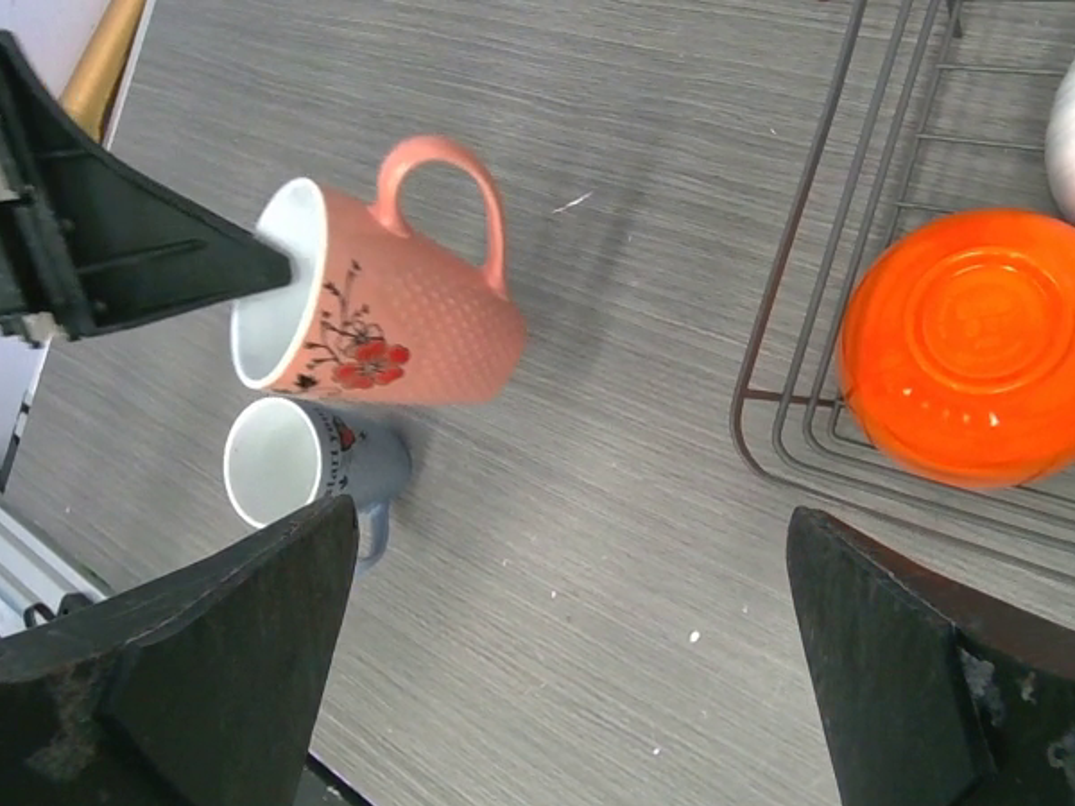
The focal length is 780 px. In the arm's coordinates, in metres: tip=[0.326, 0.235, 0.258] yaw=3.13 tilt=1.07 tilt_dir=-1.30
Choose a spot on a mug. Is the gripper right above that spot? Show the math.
Mug: at (389, 326)
Going straight down, the gripper lands at: (801, 526)
Gap right in the image ≈ -0.119 m
Gap up in the image ≈ 0.072 m
Image right, in the arm's axes = (cos(yaw), sin(yaw)) = (cos(3.13), sin(3.13)) = (-1.000, 0.012)
Image up, in the arm's axes = (-sin(yaw), cos(yaw)) = (-0.012, -1.000)
Move = gap right × image right + gap up × image up = -0.119 × (-1.000, 0.012) + 0.072 × (-0.012, -1.000) = (0.118, -0.073) m
New position = tip + move = (0.326, 0.235) + (0.118, -0.073) = (0.444, 0.162) m
Length of the move = √(0.118² + (-0.073)²) = 0.139 m
Lined up (within 0.02 m)? 0.139 ≥ 0.02, so no
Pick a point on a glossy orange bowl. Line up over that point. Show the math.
Glossy orange bowl: at (991, 330)
Going straight down, the gripper lands at: (801, 526)
Gap right in the image ≈ 0.081 m
Gap up in the image ≈ 0.067 m
Image right, in the arm's axes = (cos(yaw), sin(yaw)) = (cos(3.13), sin(3.13)) = (-1.000, 0.012)
Image up, in the arm's axes = (-sin(yaw), cos(yaw)) = (-0.012, -1.000)
Move = gap right × image right + gap up × image up = 0.081 × (-1.000, 0.012) + 0.067 × (-0.012, -1.000) = (-0.082, -0.066) m
New position = tip + move = (0.326, 0.235) + (-0.082, -0.066) = (0.244, 0.169) m
Length of the move = √((-0.082)² + (-0.066)²) = 0.105 m
Lined up to begin with (within 0.02 m)? 0.105 ≥ 0.02, so no
